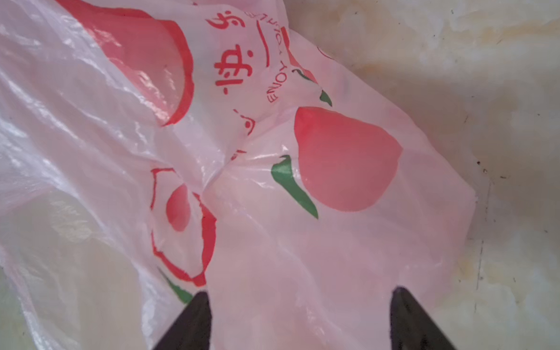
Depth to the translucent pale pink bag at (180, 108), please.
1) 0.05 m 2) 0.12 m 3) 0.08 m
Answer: 2
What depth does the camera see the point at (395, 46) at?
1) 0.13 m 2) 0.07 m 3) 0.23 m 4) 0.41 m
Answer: 3
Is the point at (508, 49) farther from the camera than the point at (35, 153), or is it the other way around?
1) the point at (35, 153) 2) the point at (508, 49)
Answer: 2
